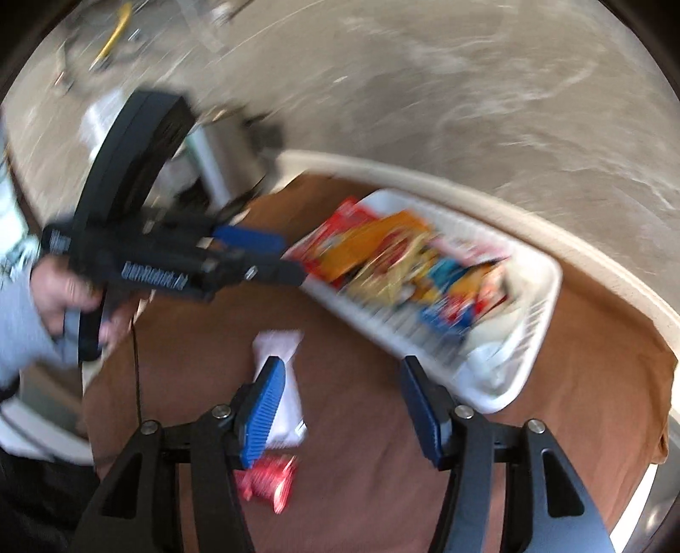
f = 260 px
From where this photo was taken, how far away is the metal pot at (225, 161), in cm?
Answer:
Looks like 39 cm.
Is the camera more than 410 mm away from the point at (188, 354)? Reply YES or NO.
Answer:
NO
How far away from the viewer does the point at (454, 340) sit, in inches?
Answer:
It's about 9 in away.
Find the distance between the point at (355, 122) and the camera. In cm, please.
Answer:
About 35 cm.
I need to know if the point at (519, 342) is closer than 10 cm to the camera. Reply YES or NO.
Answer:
NO
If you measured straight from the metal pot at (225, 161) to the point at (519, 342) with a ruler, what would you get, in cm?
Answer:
~51 cm
